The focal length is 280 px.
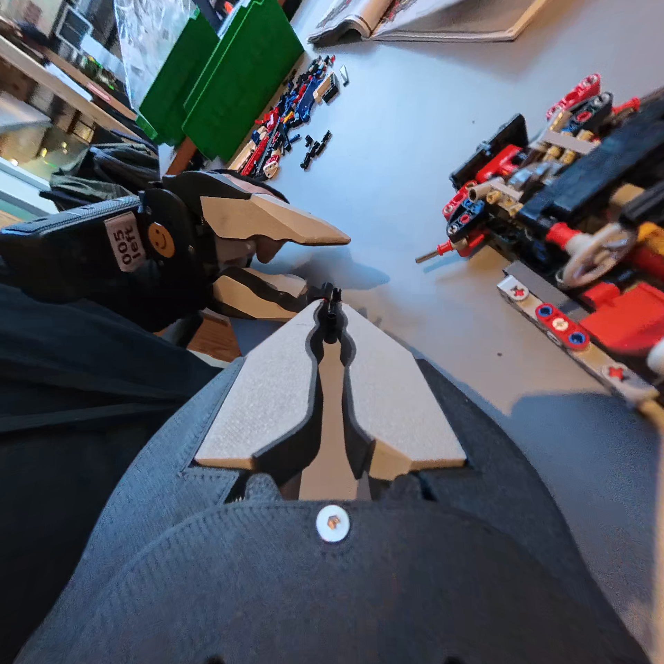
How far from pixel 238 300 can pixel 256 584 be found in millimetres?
190

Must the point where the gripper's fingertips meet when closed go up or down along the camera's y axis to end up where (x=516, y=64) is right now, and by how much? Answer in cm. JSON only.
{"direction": "up", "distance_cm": 17.9}

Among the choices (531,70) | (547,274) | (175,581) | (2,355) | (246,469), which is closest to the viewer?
(175,581)

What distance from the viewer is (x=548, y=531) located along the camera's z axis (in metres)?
0.052

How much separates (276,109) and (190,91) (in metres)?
0.391

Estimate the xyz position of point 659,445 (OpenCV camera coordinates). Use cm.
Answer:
(11.9, 4.1, 10.1)

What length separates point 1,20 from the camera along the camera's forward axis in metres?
3.684

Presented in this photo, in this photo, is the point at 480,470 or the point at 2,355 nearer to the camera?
the point at 480,470

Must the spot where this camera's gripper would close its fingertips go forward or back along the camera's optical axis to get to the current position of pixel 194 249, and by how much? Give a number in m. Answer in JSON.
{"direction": "forward", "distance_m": 0.048}

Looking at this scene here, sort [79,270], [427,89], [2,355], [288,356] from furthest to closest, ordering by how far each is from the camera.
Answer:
[427,89] → [2,355] → [79,270] → [288,356]

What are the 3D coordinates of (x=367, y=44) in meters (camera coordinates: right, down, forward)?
(0.047, -0.385, 0.372)

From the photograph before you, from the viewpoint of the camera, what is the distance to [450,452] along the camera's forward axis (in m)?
0.066

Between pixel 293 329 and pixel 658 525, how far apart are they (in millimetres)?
144

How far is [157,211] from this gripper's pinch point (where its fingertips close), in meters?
0.149

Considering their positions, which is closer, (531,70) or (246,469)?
(246,469)

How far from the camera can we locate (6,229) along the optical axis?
13.8 centimetres

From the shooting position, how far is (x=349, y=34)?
1.385 ft

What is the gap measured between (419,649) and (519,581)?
0.062 ft

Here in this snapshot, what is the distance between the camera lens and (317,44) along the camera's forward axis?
507mm

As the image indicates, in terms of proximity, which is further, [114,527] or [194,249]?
[194,249]

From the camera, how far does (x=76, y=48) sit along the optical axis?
13.134 ft

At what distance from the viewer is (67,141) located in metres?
4.660

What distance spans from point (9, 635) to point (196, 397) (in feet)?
0.670

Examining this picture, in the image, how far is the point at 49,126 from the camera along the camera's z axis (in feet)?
15.109

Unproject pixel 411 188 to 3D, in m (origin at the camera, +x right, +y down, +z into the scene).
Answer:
(0.065, -0.117, 0.228)

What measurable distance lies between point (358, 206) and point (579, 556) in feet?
0.886

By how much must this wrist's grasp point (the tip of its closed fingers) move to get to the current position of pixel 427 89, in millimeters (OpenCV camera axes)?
(89, -210, 105)
